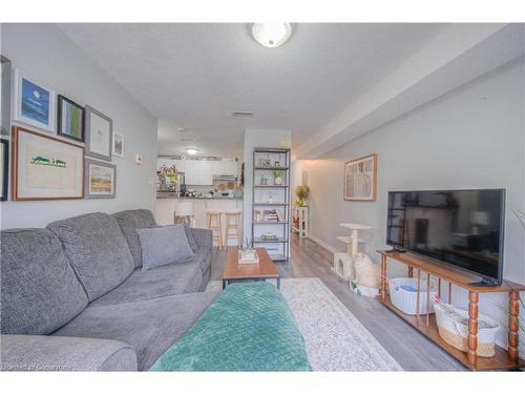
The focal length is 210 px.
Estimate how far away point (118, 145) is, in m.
2.314
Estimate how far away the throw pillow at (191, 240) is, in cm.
254.5
